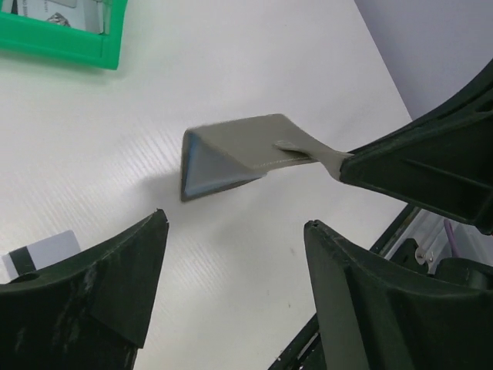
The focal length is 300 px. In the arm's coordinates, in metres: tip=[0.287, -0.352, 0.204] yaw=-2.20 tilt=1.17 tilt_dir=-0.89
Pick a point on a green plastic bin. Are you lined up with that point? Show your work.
Green plastic bin: at (25, 35)
Spot straight below the gripper: (148, 241)
Offset right in the picture ≈ -0.119 m
Offset up in the picture ≈ 0.162 m
Picture right, in the arm's axes = (cos(yaw), sin(yaw)) = (cos(-2.20), sin(-2.20)) = (-0.589, -0.808)
Picture up, in the arm's axes = (-sin(yaw), cos(yaw)) = (0.808, -0.589)
Move = offset right × picture right + offset up × picture up = -0.119 × (-0.589, -0.808) + 0.162 × (0.808, -0.589) = (0.201, 0.001) m
Goal = tip + move = (0.287, -0.352) + (0.201, 0.001) = (0.488, -0.351) m
Length of the move = √(0.201² + 0.001²) = 0.201 m
Lined up (within 0.02 m)? 0.201 ≥ 0.02, so no
